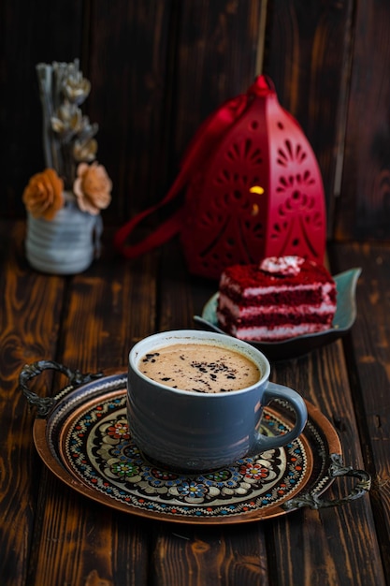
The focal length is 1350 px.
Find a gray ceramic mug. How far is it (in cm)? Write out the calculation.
Pixel: (200, 412)
Opposite edges: (127, 402), (305, 421)
Size in the image = √((305 − 127)² + (421 − 402)²) = 179 px
Actual size ≈ 11.8 cm
Depth = focal length × actual size ÷ size in the image = 1350 × 11.8 ÷ 179 = 89.0 cm
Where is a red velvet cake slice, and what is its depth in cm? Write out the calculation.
Pixel: (276, 299)
Opposite edges: (217, 305), (335, 293)
Size in the image = √((335 − 217)² + (305 − 293)²) = 119 px
Actual size ≈ 9.8 cm
Depth = focal length × actual size ÷ size in the image = 1350 × 9.8 ÷ 119 = 111.2 cm
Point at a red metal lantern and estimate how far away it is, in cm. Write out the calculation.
Pixel: (244, 190)
Opposite edges: (188, 267), (295, 121)
Size in the image = √((295 − 188)² + (267 − 121)²) = 181 px
Actual size ≈ 16.4 cm
Depth = focal length × actual size ÷ size in the image = 1350 × 16.4 ÷ 181 = 122.3 cm
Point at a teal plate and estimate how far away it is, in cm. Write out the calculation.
Pixel: (306, 339)
Opposite edges: (197, 324), (354, 311)
Size in the image = √((354 − 197)² + (324 − 311)²) = 158 px
Actual size ≈ 13.1 cm
Depth = focal length × actual size ÷ size in the image = 1350 × 13.1 ÷ 158 = 111.9 cm
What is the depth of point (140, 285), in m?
1.24
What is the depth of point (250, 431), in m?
0.90
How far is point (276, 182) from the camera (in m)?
1.21
